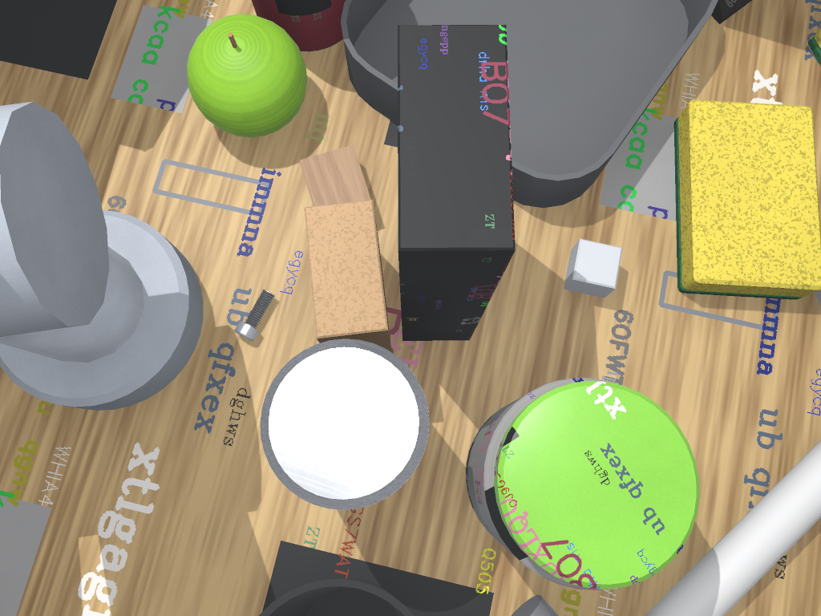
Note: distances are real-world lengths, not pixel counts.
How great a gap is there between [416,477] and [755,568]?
0.177 meters

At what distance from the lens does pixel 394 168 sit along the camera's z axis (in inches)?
16.63

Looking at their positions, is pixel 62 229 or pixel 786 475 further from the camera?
pixel 786 475

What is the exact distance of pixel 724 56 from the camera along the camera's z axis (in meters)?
0.439

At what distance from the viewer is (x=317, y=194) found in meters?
0.397

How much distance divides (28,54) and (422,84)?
1.063ft

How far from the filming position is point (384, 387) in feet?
0.894

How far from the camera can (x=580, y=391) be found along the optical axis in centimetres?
27.5

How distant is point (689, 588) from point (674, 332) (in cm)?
13.7

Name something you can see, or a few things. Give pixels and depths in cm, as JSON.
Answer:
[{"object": "sponge", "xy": [746, 200], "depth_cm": 39.0}, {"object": "block", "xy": [334, 177], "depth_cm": 39.9}]

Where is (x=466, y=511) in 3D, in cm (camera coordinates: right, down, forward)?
(3.0, 11.0, 38.0)

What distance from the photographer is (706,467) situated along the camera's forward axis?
15.17 inches

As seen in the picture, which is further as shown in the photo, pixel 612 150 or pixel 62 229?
pixel 612 150

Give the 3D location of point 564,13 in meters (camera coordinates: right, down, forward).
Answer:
(0.097, -0.186, 0.442)

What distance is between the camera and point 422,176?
0.233 m

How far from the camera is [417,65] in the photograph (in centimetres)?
24.2

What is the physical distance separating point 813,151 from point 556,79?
15.2 centimetres
